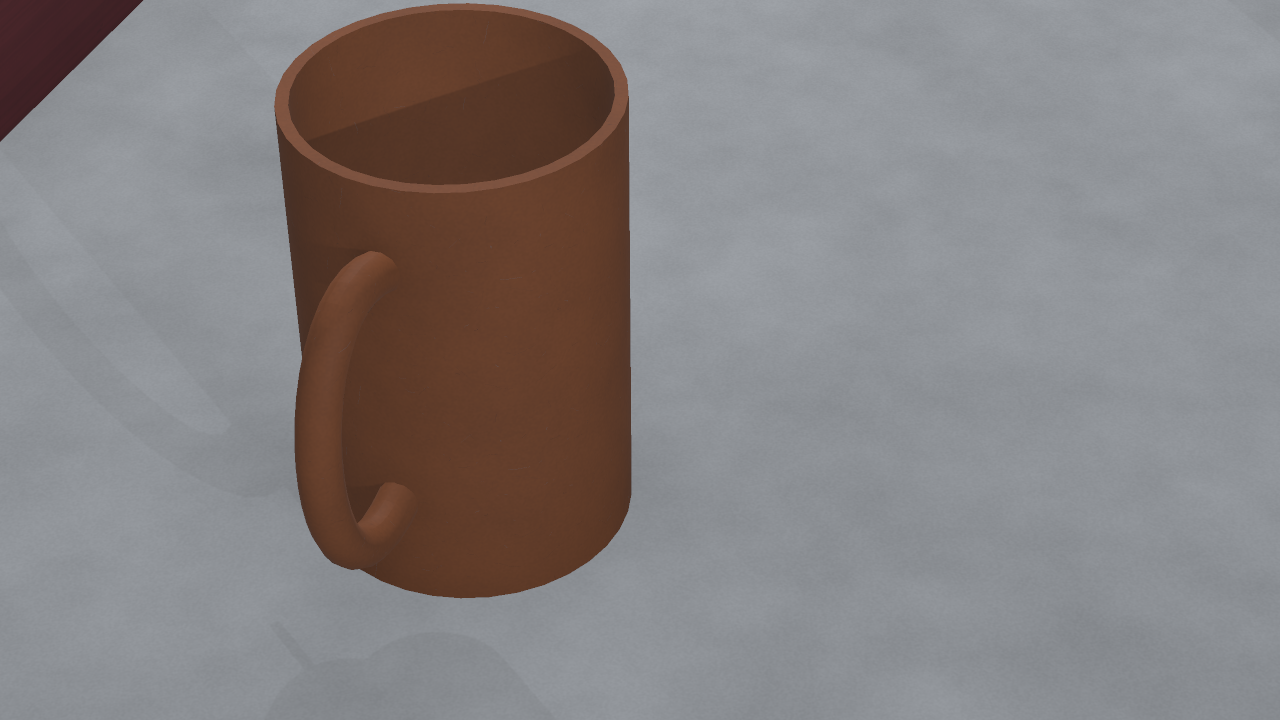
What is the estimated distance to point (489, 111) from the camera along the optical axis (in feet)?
1.926

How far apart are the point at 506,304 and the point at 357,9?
288 millimetres

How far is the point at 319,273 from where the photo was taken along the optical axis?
54.2 cm

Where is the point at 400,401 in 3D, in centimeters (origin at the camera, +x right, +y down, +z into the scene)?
(-5.3, 0.9, 55.0)

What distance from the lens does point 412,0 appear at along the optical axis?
800 mm

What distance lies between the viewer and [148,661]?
0.568 metres

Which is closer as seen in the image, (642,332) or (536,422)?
(536,422)

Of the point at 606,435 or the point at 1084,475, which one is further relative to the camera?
the point at 1084,475

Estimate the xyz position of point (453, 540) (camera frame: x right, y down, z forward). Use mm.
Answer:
(-43, 41, 573)

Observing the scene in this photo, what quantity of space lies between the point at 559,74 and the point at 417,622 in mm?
130

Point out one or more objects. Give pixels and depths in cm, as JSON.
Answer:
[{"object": "mug", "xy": [460, 295], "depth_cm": 52.9}]

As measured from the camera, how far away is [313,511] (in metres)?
0.526

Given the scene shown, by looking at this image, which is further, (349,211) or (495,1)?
(495,1)

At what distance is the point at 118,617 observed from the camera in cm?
57.9

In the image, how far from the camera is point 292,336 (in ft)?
2.173

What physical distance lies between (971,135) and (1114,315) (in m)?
0.092

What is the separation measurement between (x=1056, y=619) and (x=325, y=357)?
184mm

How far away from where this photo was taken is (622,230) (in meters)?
0.553
